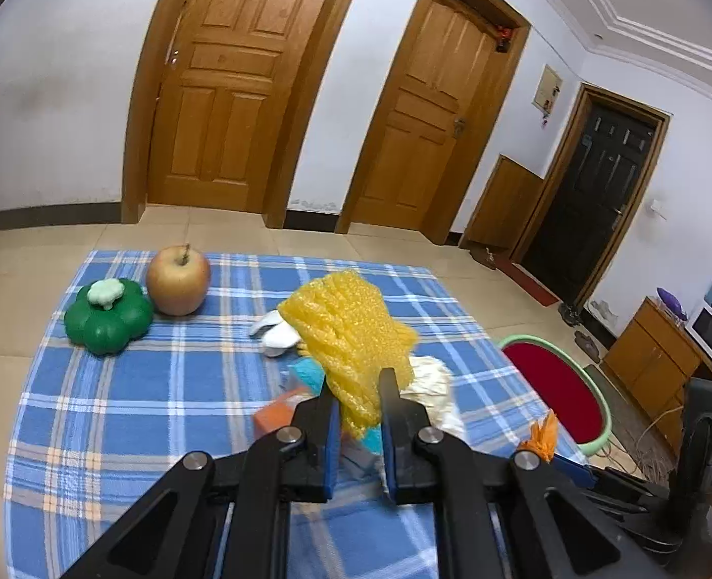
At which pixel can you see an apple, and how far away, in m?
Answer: (178, 280), 0.25 metres
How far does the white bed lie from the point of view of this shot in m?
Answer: Not in this picture
